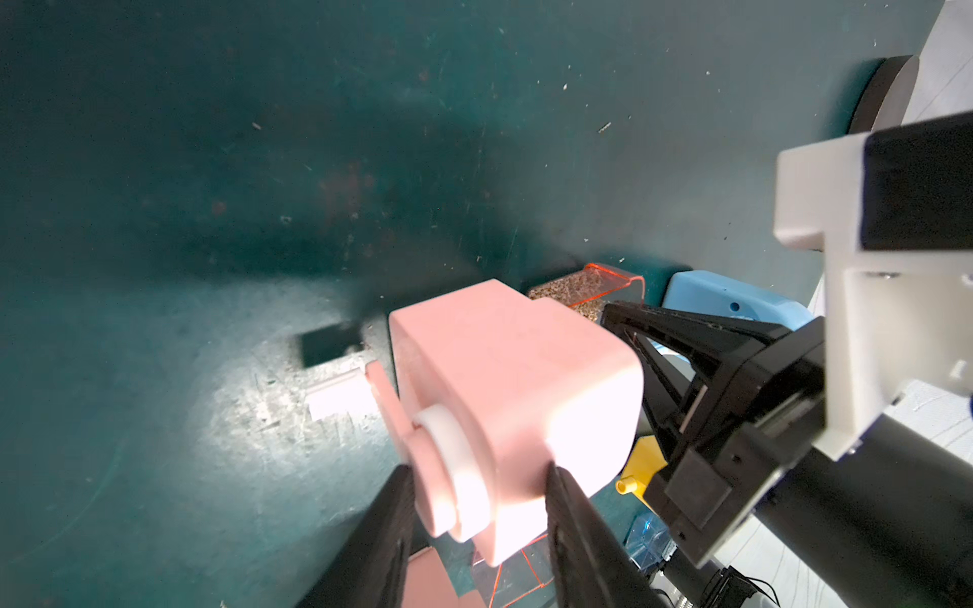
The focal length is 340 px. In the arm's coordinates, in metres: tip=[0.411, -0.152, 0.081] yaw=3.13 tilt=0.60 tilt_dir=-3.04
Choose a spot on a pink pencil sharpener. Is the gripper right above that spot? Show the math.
Pink pencil sharpener: at (506, 369)
Going straight down, the gripper lands at: (483, 490)
Offset right in the image ≈ 0.013 m
Offset up in the image ≈ 0.029 m
Image right, in the arm's axes = (cos(yaw), sin(yaw)) = (cos(3.13), sin(3.13)) = (-1.000, 0.012)
Image up, in the arm's axes = (-sin(yaw), cos(yaw)) = (-0.012, -1.000)
Move = offset right × image right + offset up × image up = 0.013 × (-1.000, 0.012) + 0.029 × (-0.012, -1.000) = (-0.013, -0.029) m
Target = tip + move = (0.411, -0.152) + (-0.013, -0.029) = (0.398, -0.181) m
Distance to move = √((-0.013)² + (-0.029)²) = 0.032 m
Lined up (within 0.02 m)? 0.032 ≥ 0.02, so no
